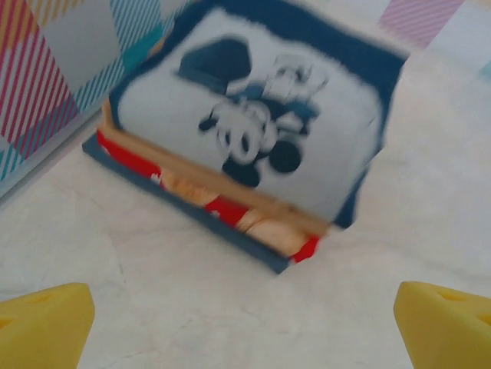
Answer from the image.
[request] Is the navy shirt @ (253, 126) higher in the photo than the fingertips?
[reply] Yes.
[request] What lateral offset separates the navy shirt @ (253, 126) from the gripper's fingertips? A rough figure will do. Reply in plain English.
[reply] Should be 8mm to the right.
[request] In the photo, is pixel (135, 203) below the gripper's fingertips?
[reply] No.
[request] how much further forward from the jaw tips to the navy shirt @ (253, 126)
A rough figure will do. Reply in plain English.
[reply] The navy shirt @ (253, 126): 144mm.
